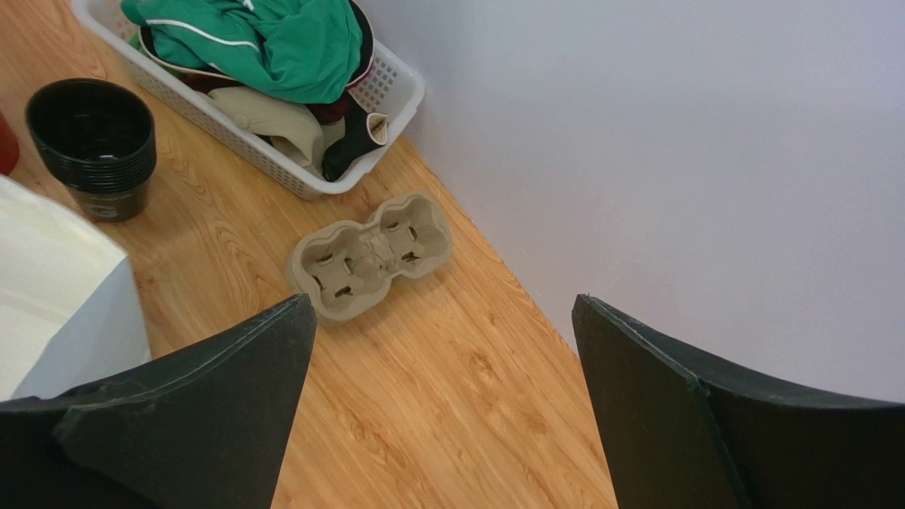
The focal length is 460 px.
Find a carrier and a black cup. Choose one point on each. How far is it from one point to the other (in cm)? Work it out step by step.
Carrier: at (372, 255), depth ~ 55.0 cm
Black cup: at (94, 143), depth ~ 45.3 cm
Gap in the image plane ~ 28.8 cm
Depth gap = 55.0 - 45.3 = 9.7 cm
Distance = sqrt(gap in the image plane**2 + depth gap**2) = sqrt(28.8**2 + 9.7**2) = 30.4 cm
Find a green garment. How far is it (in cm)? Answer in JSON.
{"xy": [265, 42], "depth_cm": 47.3}
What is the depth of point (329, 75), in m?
0.499
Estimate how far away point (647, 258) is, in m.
0.570
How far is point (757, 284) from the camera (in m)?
0.497
